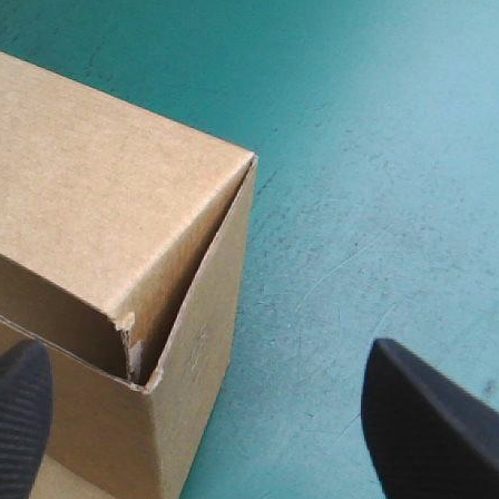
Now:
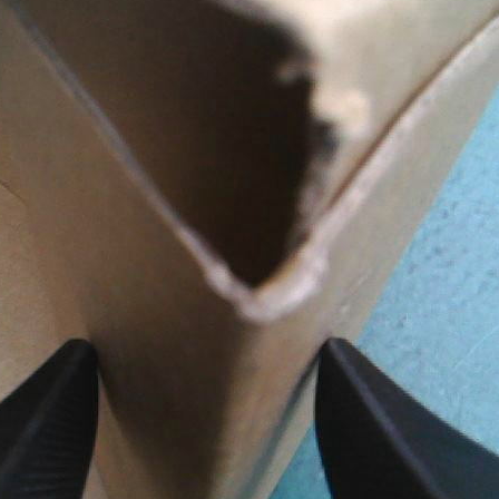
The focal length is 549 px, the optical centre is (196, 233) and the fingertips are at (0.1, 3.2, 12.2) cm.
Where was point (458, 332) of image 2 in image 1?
[296, 288]
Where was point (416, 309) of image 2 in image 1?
[269, 278]
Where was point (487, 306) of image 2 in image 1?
[312, 270]
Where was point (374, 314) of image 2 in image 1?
[245, 285]
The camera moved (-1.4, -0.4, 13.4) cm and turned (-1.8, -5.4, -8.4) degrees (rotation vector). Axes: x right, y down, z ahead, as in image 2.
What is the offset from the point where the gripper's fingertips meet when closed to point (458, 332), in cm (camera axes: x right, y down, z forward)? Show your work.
Same point in image 1: (296, 288)
Lens distortion: small
Corrected for the turn = (296, 288) rotated by (1.8, 5.4, 8.4) degrees = (342, 290)
Disparity in x = 342 − 458 = -116 px
Pixels from centre = 342 − 196 = 146 px
Depth = (focal length × move right − pixels from centre × move ahead) / disparity = (549 × (-1.4) − 146 × 13.4) / (-116) = (-768.6 − 1956.4) / (-116) = -2725 / (-116) = 23.5 cm
Right of the camera = (x − centre x) × depth / focal length = (458 − 196) × 23.5 / 549 = 11.2 cm
Down from the camera = (y − centre y) × depth / focal length = (332 − 233) × 23.5 / 549 = 4.2 cm
Offset = (right, down, depth) − fingertips = (11.2, 4.2, 23.5) − (0.1, 3.2, 12.2) = (11.1, 1.0, 11.3) cm
Between the fingers? no
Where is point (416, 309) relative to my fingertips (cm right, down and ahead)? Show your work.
Same point in image 1: (269, 278)
Lens distortion: small
Corrected for the turn = (269, 278) rotated by (1.8, 5.4, 8.4) degrees = (316, 275)
Disparity in x = 316 − 416 = -100 px
Pixels from centre = 316 − 196 = 120 px
Depth = (focal length × move right − pixels from centre × move ahead) / disparity = (549 × (-1.4) − 120 × 13.4) / (-100) = (-768.6 − 1608) / (-100) = -2376.6 / (-100) = 23.8 cm
Right of the camera = (x − centre x) × depth / focal length = (416 − 196) × 23.8 / 549 = 9.5 cm
Down from the camera = (y − centre y) × depth / focal length = (309 − 233) × 23.8 / 549 = 3.3 cm
Offset = (right, down, depth) − fingertips = (9.5, 3.3, 23.8) − (0.1, 3.2, 12.2) = (9.4, 0.1, 11.6) cm
Between the fingers? no
